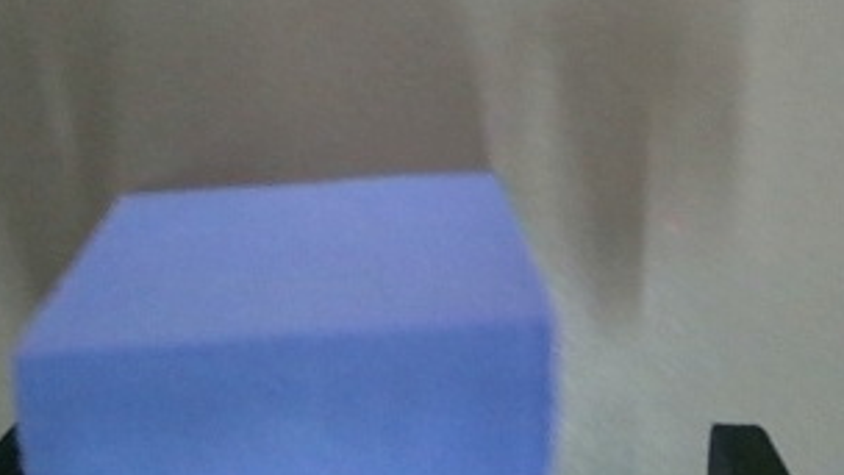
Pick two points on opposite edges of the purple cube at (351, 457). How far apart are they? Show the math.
Actual size ≈ 5.5 cm
Opposite edges: (24, 465), (548, 453)
Apparent size = √((548 - 24)² + (465 - 453)²) = 524 px
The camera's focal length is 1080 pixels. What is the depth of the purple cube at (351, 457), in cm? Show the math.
Depth = focal length × actual size / apparent size = 1080 × 5.5 / 524 = 11.3 cm
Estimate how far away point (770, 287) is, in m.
0.19
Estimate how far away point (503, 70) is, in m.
0.17
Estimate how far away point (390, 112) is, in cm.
17.3
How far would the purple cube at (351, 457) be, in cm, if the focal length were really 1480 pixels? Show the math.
Depth = focal length × actual size / apparent size = 1480 × 5.5 / 524 = 15.5 cm
